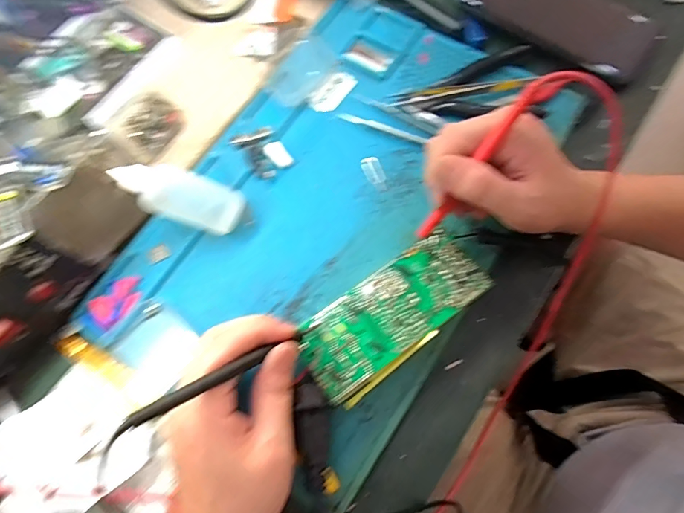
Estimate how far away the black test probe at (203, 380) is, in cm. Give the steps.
Opposite edges: (114, 433), (318, 324)
True size ≈ 12.8 cm
Apparent size = √((318 − 114)² + (433 − 324)²) = 231 px
Focal length ≈ 430 px
Depth = focal length × true size / apparent size = 430 × 12.8 / 231 = 23.8 cm
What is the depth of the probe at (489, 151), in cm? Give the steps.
Opposite edges: (556, 72), (416, 232)
True size ≈ 12.9 cm
Apparent size = √((556 − 416)² + (232 − 72)²) = 213 px
Depth = focal length × true size / apparent size = 430 × 12.9 / 213 = 26.0 cm
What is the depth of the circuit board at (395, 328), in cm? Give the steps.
Opposite edges: (314, 379), (469, 256)
True size ≈ 14.0 cm
Apparent size = √((469 − 314)² + (379 − 256)²) = 198 px
Depth = focal length × true size / apparent size = 430 × 14.0 / 198 = 30.4 cm
